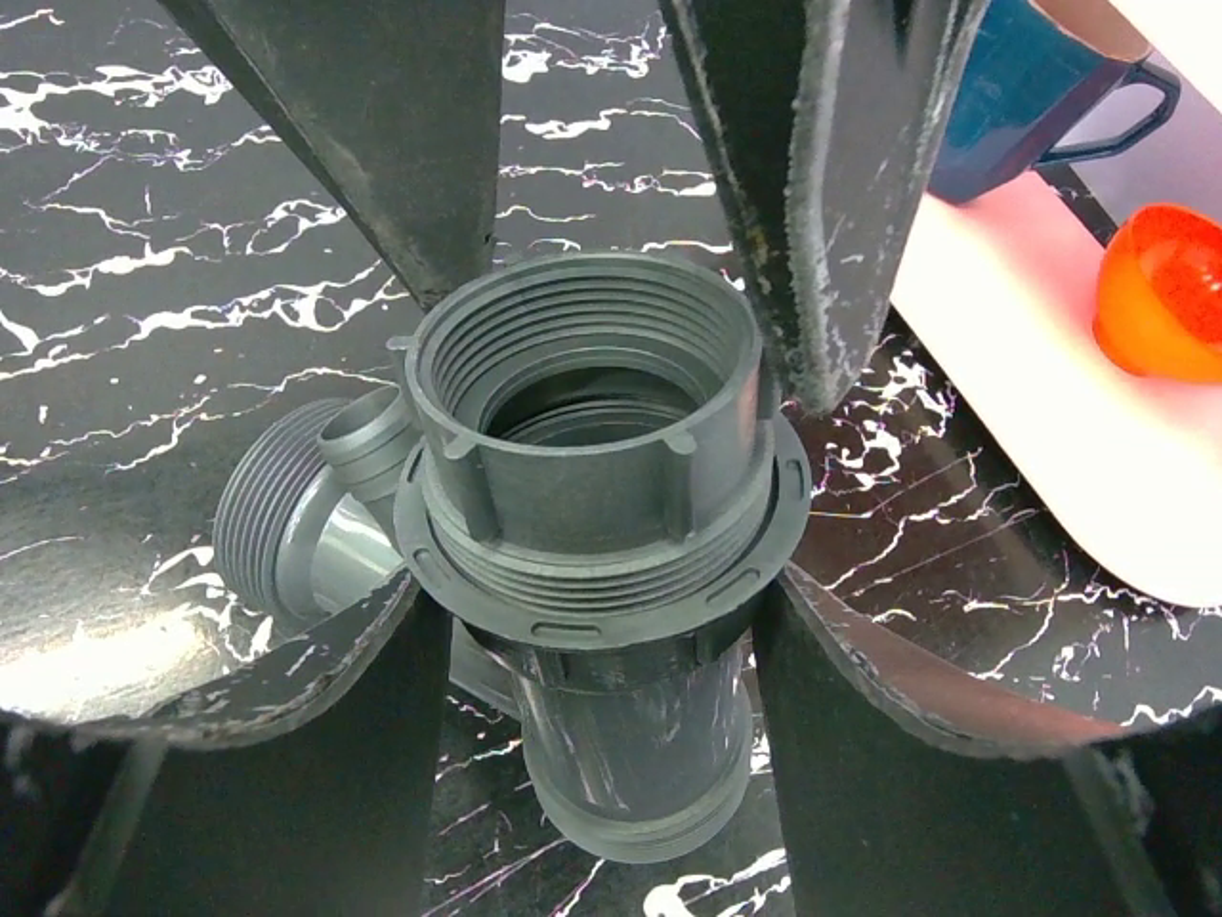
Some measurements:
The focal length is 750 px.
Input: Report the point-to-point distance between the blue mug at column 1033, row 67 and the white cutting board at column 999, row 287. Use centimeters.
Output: 11.6
